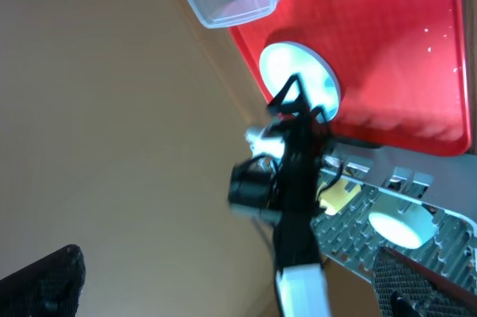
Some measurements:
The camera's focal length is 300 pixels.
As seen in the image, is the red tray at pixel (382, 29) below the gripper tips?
no

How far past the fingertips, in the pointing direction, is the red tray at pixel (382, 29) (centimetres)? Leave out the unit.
35.2

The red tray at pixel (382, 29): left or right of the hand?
right

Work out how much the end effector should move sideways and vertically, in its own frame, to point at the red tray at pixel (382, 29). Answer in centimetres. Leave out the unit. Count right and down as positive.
(20.0, -5.2)

